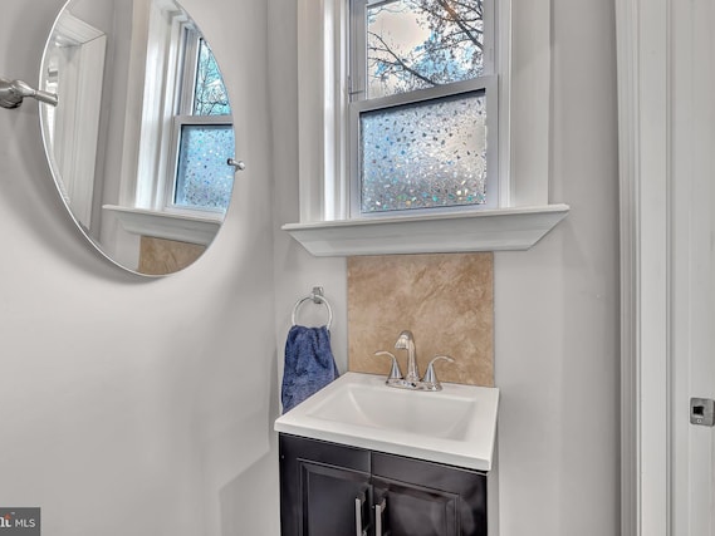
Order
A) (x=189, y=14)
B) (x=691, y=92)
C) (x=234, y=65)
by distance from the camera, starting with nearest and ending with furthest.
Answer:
(x=691, y=92) < (x=189, y=14) < (x=234, y=65)

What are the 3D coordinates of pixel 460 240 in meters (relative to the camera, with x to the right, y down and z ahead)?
(0.31, -0.08, 1.02)

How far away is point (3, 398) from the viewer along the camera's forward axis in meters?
0.57

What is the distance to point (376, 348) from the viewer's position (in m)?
1.18

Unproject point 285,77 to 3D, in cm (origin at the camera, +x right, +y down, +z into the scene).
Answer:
(-27, -72, 130)

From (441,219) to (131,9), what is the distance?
90cm

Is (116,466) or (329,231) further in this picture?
(329,231)

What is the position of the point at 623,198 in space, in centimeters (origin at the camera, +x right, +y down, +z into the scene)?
(65, -17, 84)

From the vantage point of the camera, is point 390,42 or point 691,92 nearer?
point 691,92

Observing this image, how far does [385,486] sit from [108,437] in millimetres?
606

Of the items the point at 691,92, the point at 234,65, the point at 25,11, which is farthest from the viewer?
the point at 234,65

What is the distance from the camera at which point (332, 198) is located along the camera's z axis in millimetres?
1251

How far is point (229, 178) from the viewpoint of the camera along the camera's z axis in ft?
3.46

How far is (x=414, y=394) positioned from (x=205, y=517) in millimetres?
703

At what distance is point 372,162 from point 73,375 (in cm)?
104

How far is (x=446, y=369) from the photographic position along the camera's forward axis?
1088 millimetres

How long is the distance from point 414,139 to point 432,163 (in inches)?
4.4

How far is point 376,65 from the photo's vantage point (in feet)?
4.12

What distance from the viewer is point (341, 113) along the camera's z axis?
127cm

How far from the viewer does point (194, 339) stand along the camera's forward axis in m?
0.97

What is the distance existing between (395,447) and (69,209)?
2.58 ft

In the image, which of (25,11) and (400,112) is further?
(400,112)

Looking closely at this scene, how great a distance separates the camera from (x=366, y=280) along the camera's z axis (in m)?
1.19
